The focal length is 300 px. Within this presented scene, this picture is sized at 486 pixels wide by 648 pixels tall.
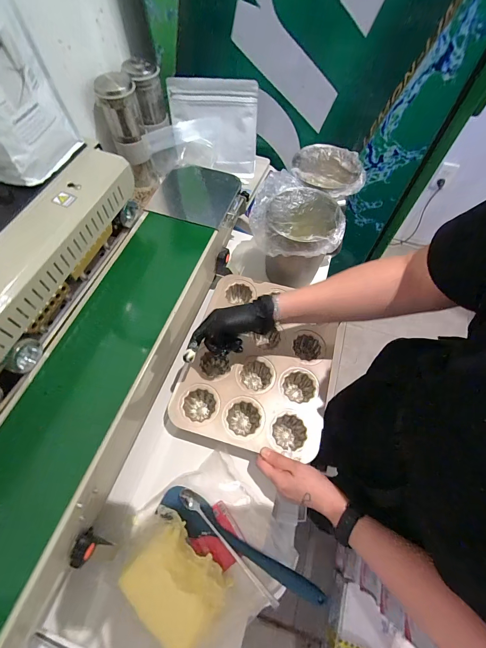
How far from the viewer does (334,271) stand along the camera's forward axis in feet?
3.475

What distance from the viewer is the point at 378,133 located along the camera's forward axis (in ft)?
2.200

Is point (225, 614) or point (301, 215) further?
point (301, 215)

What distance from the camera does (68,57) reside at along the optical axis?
576 millimetres

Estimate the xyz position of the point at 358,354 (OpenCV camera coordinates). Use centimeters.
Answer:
(49.1, 13.0, 127.0)

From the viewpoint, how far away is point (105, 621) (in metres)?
0.408

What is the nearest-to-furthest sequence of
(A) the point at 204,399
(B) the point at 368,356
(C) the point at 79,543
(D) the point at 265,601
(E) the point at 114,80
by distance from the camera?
(C) the point at 79,543 → (D) the point at 265,601 → (A) the point at 204,399 → (E) the point at 114,80 → (B) the point at 368,356

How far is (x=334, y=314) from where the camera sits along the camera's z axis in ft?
1.424

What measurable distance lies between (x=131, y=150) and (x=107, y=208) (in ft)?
1.063

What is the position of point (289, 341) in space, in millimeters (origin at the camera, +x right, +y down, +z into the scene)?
(89, 34, 567)

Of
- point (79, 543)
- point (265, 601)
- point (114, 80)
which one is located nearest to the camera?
point (79, 543)

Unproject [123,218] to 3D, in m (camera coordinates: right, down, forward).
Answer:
(-0.220, -0.194, 0.546)

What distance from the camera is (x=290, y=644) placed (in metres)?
0.954

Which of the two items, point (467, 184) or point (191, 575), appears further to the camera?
point (467, 184)

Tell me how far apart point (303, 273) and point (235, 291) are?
0.489ft

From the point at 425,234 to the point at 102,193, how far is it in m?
1.619

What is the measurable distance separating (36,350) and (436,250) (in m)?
0.551

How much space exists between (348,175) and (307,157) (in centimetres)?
9.5

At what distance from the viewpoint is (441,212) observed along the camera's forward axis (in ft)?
4.776

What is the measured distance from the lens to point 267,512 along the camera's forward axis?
18.79 inches

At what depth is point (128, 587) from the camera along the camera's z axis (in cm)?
38.0

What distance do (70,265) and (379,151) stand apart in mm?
705

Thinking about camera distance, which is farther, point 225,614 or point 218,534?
point 218,534
